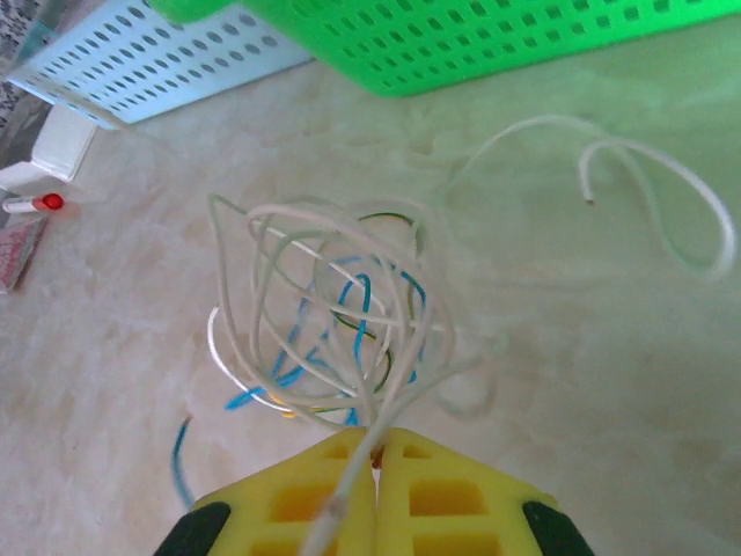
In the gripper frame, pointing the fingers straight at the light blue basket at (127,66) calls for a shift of 16.1cm left and 7.2cm up.
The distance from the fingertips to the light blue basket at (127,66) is 31.8cm.
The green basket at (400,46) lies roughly 13.3cm from the fingertips.
